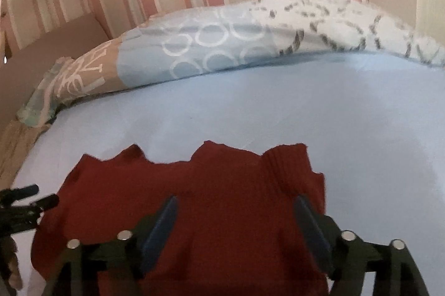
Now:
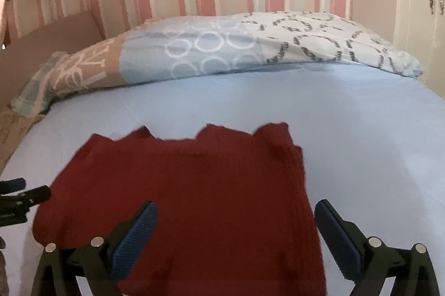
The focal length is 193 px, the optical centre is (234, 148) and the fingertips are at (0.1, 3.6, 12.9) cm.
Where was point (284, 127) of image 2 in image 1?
[300, 148]
